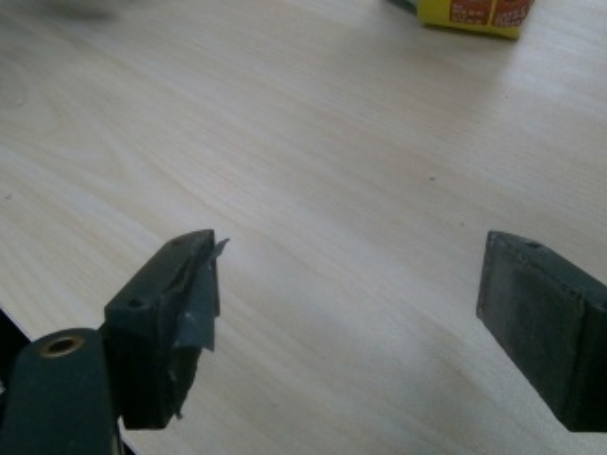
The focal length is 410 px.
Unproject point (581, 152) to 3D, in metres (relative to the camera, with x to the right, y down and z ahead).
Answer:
(0.107, -0.029, 0.156)

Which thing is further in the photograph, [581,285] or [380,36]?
[380,36]

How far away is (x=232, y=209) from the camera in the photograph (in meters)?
0.159

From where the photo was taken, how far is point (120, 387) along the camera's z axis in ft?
0.221

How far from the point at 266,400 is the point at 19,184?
0.141 metres

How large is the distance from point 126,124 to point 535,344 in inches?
7.13

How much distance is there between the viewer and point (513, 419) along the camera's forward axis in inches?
4.52

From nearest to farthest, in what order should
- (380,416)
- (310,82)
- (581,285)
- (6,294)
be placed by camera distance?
(581,285), (380,416), (6,294), (310,82)

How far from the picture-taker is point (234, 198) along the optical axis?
162 millimetres

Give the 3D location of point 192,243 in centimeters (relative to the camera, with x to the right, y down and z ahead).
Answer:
(-2.4, 0.3, 9.0)

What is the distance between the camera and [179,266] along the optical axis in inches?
3.13

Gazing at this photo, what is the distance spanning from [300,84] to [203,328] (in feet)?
0.447

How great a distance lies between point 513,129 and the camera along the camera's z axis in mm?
165

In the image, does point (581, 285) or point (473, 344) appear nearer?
point (581, 285)

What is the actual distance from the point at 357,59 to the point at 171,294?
0.525 ft

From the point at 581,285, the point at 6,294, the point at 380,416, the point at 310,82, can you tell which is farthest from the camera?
the point at 310,82

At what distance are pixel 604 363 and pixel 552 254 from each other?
23 millimetres

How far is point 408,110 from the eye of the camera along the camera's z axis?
0.175 metres

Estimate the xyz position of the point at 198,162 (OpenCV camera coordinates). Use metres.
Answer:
(-0.044, -0.027, 0.173)

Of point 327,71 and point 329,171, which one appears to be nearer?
point 329,171

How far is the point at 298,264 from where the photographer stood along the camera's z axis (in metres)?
0.145

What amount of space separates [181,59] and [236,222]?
0.103m

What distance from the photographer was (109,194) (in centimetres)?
16.9
